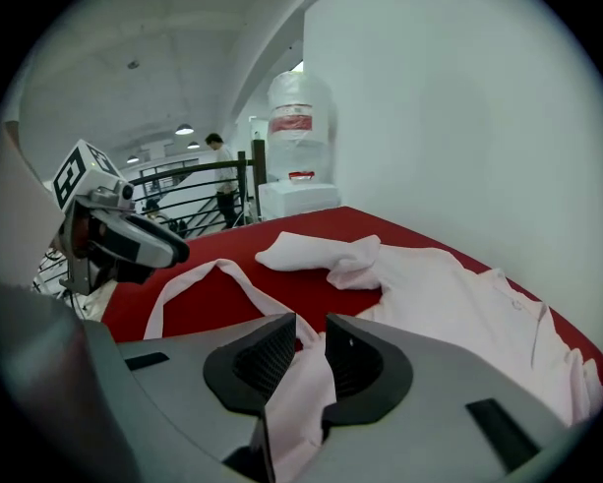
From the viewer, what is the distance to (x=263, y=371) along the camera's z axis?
6.6 cm

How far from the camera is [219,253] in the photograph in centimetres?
30.4

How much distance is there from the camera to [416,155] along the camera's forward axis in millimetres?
343

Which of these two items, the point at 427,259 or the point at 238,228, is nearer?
the point at 427,259

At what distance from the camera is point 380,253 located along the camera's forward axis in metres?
0.289

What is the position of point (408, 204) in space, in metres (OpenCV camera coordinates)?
(0.346, -0.122, 0.409)

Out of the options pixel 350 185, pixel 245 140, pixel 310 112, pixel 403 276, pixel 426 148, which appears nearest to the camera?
pixel 403 276

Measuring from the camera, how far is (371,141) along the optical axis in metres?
0.453

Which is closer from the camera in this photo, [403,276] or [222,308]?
[222,308]

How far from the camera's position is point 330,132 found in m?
0.593

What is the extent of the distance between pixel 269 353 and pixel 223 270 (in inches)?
8.41

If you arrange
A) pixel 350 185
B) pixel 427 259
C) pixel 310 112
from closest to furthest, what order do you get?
pixel 427 259 < pixel 310 112 < pixel 350 185

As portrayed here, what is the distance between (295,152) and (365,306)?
21.42 inches

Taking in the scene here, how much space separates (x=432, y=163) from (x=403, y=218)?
0.196m

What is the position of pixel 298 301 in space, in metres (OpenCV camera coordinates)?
(-0.004, 0.083, 0.198)

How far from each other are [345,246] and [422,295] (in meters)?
0.173

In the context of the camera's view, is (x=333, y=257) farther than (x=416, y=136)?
No

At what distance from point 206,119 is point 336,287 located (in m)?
5.788

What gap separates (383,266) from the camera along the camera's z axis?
0.251m

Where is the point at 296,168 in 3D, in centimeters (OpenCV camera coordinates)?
(-2.0, -28.5, 54.8)

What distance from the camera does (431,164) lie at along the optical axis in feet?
1.030

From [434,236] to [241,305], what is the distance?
526 mm

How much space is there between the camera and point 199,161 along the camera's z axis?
4.396m
